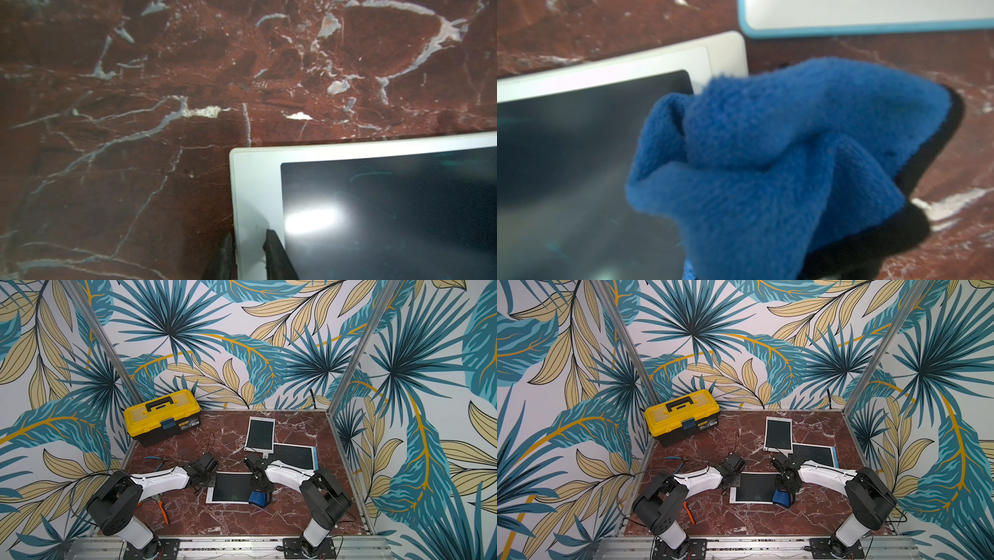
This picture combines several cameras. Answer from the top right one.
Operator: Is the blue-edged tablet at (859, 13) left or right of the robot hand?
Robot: right
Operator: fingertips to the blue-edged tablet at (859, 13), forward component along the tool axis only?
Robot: around 0.9 centimetres
